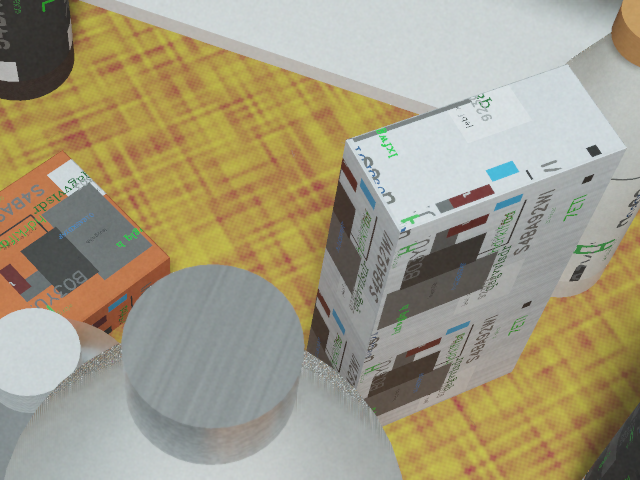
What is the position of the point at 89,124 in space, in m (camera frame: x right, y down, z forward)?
(-0.110, -0.055, 0.608)

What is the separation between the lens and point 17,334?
0.393 meters

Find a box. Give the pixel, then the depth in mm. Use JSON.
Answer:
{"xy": [72, 248], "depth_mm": 540}

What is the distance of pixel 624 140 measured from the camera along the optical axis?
0.482 meters

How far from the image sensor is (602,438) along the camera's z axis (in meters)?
0.548

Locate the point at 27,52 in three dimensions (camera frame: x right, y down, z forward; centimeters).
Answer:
(-13.4, -8.6, 58.4)

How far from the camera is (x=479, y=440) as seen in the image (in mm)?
542

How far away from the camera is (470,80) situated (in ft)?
2.074

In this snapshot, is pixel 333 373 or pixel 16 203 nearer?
pixel 333 373

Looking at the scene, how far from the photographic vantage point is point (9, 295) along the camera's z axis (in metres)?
0.525

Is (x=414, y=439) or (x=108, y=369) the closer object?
(x=108, y=369)

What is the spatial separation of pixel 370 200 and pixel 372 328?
0.060m

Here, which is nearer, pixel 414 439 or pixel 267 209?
pixel 414 439

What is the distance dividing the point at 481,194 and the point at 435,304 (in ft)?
0.216

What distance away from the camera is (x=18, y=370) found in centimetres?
38.7

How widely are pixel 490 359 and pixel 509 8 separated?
21.5cm

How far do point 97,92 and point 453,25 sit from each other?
183mm

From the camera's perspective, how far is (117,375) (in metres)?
0.241
